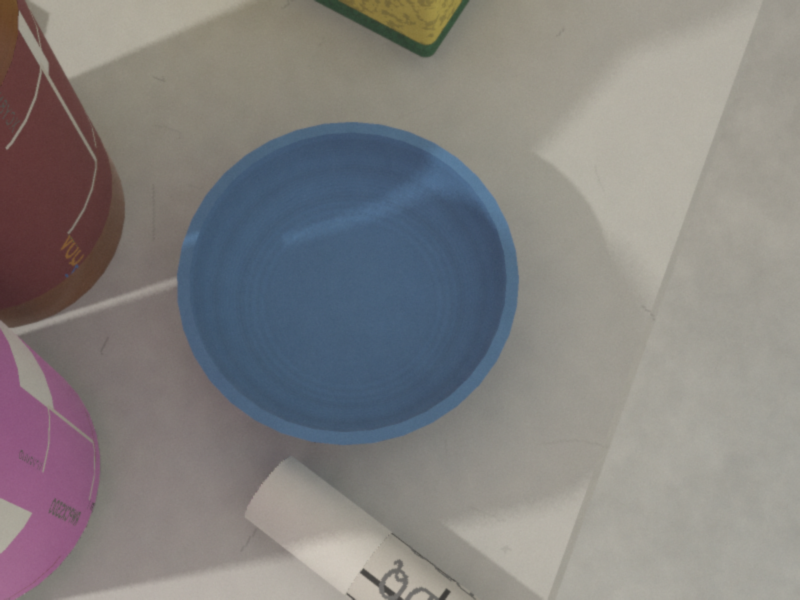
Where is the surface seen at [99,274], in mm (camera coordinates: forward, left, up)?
(305, 79, 7)

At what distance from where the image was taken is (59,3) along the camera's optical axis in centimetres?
33.3

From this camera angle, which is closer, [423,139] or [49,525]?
[49,525]

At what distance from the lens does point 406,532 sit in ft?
0.939

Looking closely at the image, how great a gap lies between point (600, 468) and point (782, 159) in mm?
1123

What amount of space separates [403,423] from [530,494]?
0.137 ft

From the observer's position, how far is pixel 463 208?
297 mm

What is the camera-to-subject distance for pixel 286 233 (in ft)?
1.002

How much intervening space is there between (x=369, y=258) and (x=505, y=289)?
0.136ft

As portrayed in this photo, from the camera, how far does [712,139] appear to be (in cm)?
32.0

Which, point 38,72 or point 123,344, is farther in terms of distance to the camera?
point 123,344

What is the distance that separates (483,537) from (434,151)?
0.097m

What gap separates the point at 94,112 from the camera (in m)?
0.322

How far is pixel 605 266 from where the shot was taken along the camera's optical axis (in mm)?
308

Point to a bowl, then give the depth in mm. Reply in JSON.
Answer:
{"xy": [347, 283], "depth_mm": 302}

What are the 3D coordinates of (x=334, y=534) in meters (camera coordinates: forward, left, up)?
(0.268, 0.015, -0.054)

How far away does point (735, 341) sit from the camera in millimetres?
1260

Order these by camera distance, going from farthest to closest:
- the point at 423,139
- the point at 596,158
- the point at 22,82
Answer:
1. the point at 596,158
2. the point at 423,139
3. the point at 22,82
